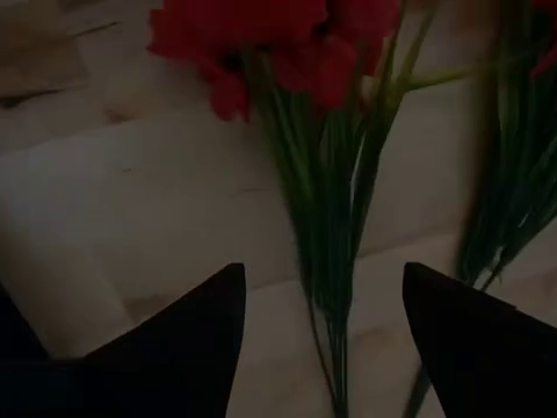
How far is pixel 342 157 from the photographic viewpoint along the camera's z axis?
6.08 inches

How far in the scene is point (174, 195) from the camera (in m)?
0.165

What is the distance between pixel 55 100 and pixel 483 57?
17.5 cm

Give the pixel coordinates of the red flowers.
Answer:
(265, 47)

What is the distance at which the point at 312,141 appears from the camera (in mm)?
145

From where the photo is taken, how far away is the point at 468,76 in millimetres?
161

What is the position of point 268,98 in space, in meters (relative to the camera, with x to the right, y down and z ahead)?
(-0.003, -0.038, 0.129)

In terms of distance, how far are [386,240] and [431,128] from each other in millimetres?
58

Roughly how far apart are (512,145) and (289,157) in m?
0.102

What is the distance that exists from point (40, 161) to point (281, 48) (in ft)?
0.356

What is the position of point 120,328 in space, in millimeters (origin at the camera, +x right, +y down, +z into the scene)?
(-78, 59, 186)

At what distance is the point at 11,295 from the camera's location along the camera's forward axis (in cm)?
17.1

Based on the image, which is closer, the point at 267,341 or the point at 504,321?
the point at 504,321

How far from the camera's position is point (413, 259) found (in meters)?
0.194

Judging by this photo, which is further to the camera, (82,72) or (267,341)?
(267,341)

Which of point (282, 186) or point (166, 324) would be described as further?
point (282, 186)

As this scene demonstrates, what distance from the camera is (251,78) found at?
4.81 inches

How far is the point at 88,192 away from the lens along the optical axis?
159 millimetres
